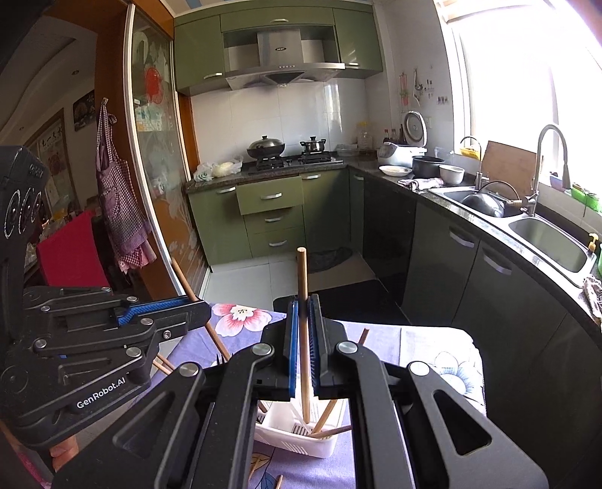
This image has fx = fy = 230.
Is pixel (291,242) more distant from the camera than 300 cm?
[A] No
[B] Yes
A
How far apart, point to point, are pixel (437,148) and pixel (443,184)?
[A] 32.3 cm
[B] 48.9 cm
A
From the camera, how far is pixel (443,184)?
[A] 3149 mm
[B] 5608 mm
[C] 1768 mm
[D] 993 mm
D
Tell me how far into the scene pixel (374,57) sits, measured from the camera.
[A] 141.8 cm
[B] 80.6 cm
A
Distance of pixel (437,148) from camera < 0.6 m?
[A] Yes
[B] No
B
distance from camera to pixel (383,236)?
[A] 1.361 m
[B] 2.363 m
A
